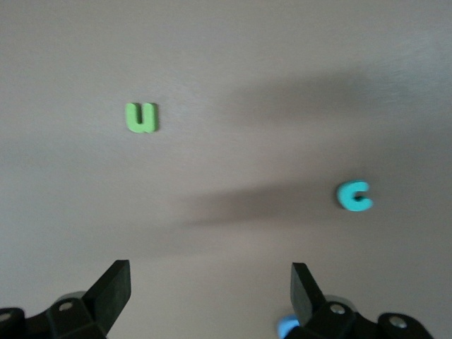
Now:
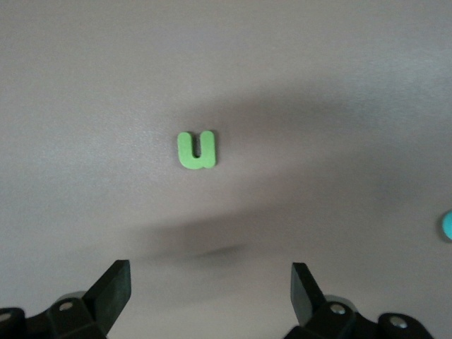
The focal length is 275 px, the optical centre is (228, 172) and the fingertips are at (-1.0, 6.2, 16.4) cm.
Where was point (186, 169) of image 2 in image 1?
[131, 132]
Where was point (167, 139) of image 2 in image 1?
[119, 107]
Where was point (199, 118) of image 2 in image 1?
[146, 92]
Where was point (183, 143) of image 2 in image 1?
[130, 112]
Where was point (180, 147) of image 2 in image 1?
[127, 115]
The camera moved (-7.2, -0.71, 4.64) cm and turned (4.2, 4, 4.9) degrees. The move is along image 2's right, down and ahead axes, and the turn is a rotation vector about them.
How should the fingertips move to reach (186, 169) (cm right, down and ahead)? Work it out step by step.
Same point in image 1: (131, 132)
Lens distortion: small
Without the rotation = (131, 132) rotated by (-4.2, -4, -4.9) degrees = (107, 161)
Shift in x = 107 − 186 = -79 px
Pixels from centre = 107 − 228 = -121 px
Depth = (focal length × move right − pixels from centre × move ahead) / shift = (275 × (-7.2) − (-121) × 4.64) / (-79) = (-1980 − (-561.44)) / (-79) = -1418.56 / (-79) = 18.0 cm
Right of the camera = (x − centre x) × depth / focal length = (186 − 228) × 18.0 / 275 = -2.7 cm
Down from the camera = (y − centre y) × depth / focal length = (169 − 172) × 18.0 / 275 = -0.2 cm
Offset = (right, down, depth) − fingertips = (-2.7, -0.2, 18.0) − (-1.0, 6.2, 16.4) = (-1.7, -6.4, 1.6) cm
Between the fingers? no
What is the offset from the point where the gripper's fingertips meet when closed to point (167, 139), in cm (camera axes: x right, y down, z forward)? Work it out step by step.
Same point in image 1: (119, 107)
Lens distortion: small
Without the rotation = (119, 107) rotated by (-4.2, -4, -4.9) degrees = (93, 137)
Shift in x = 93 − 167 = -74 px
Pixels from centre = 93 − 228 = -135 px
Depth = (focal length × move right − pixels from centre × move ahead) / shift = (275 × (-7.2) − (-135) × 4.64) / (-74) = (-1980 − (-626.4)) / (-74) = -1353.6 / (-74) = 18.3 cm
Right of the camera = (x − centre x) × depth / focal length = (167 − 228) × 18.3 / 275 = -4.1 cm
Down from the camera = (y − centre y) × depth / focal length = (139 − 172) × 18.3 / 275 = -2.2 cm
Offset = (right, down, depth) − fingertips = (-4.1, -2.2, 18.3) − (-1.0, 6.2, 16.4) = (-3.1, -8.4, 1.9) cm
Between the fingers? no
